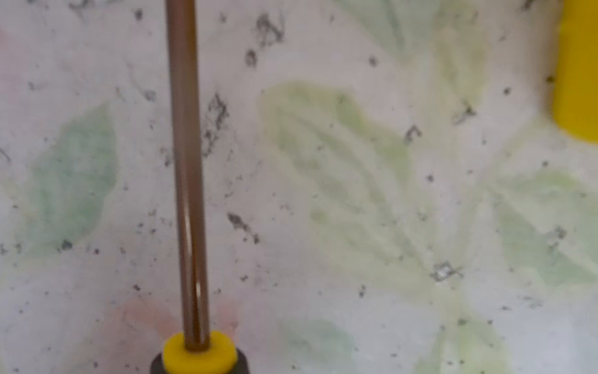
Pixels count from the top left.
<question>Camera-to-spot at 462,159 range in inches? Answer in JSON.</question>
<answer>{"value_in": 4.4}</answer>
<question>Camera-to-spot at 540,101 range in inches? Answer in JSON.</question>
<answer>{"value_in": 4.5}</answer>
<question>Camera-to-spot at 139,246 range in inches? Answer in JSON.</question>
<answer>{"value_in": 3.9}</answer>
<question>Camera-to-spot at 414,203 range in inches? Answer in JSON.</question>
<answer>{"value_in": 4.4}</answer>
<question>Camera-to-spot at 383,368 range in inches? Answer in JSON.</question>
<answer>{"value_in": 4.6}</answer>
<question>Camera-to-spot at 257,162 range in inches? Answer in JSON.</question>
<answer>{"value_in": 4.1}</answer>
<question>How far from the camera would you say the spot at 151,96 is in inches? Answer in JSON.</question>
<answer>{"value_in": 3.8}</answer>
